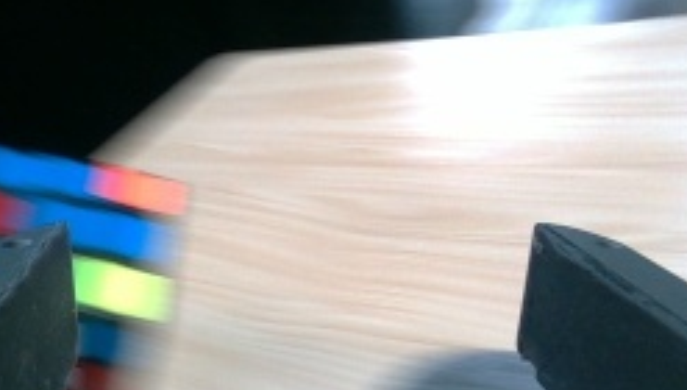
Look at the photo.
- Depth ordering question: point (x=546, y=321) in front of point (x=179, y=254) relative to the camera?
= Yep.
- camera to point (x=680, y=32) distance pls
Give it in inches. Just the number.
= 19.0
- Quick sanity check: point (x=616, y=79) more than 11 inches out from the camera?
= Yep.
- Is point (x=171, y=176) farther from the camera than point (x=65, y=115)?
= Nope.
